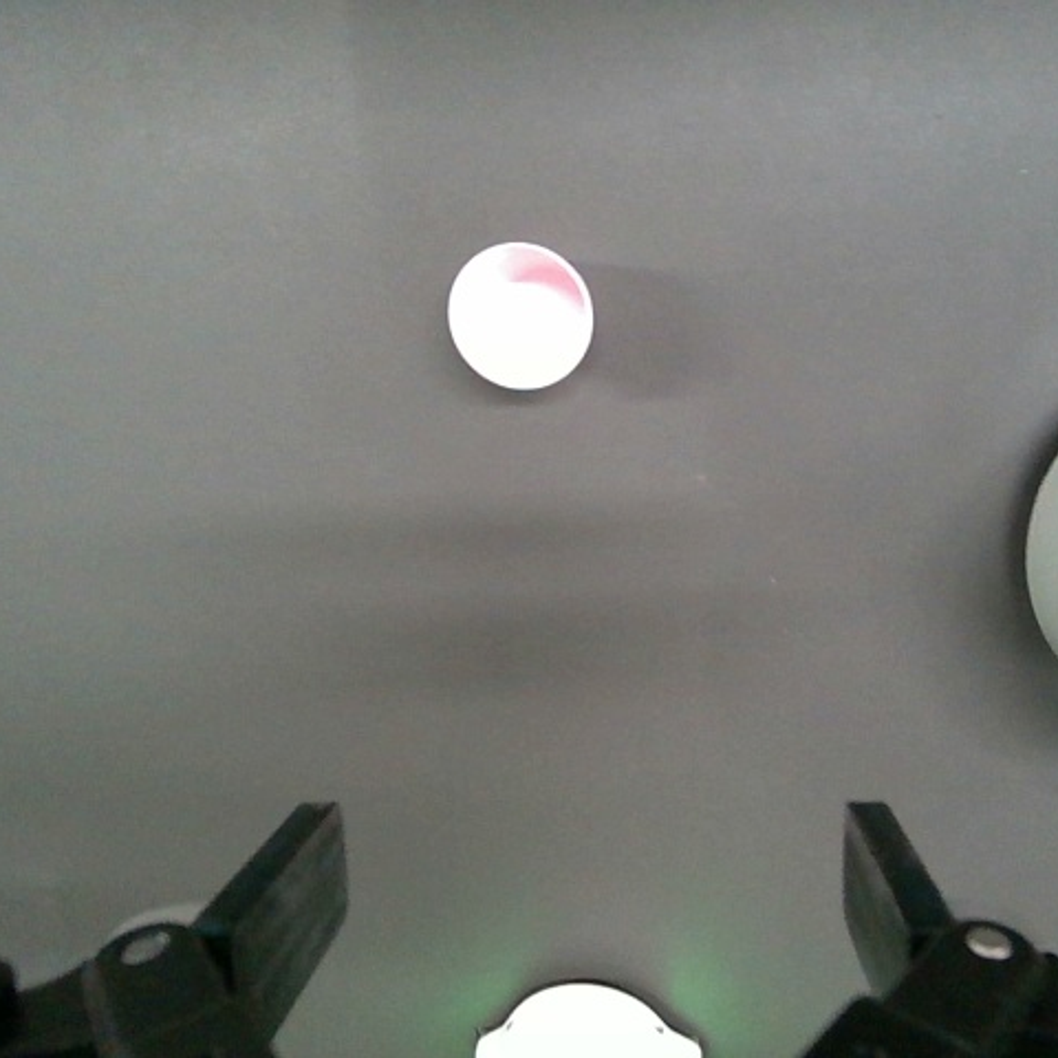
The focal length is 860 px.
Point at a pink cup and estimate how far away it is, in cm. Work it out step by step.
Position in the image: (516, 316)
Edge pixels: (521, 243), (521, 391)
Span in the image = 391 - 243 = 148 px
Actual span ≈ 8.5 cm
Depth = focal length × actual span / span in the image = 860 × 8.5 / 148 = 49.4 cm
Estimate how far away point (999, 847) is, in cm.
62.8
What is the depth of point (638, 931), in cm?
67.4
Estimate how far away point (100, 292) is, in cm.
55.0
